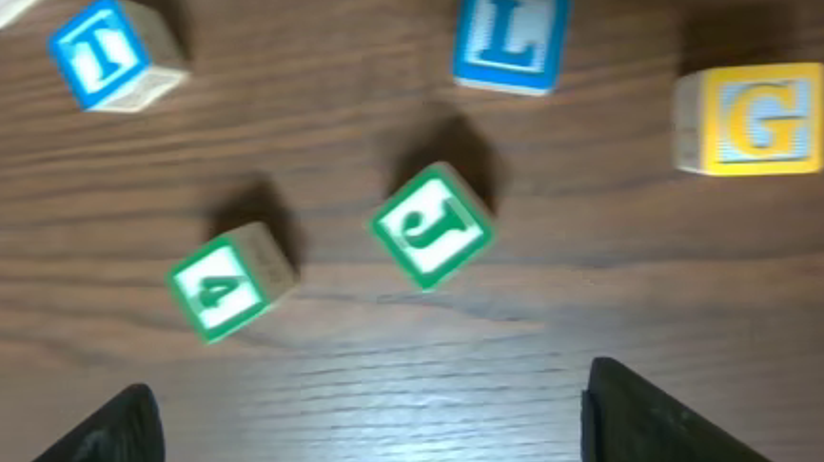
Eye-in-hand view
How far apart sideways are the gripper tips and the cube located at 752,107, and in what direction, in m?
0.11 m right
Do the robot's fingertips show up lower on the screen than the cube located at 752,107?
yes
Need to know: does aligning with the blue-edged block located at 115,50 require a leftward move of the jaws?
yes
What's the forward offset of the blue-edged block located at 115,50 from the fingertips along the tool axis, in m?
0.14 m
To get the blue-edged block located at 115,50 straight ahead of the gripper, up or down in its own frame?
up
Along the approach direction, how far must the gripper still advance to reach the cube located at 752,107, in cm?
9 cm
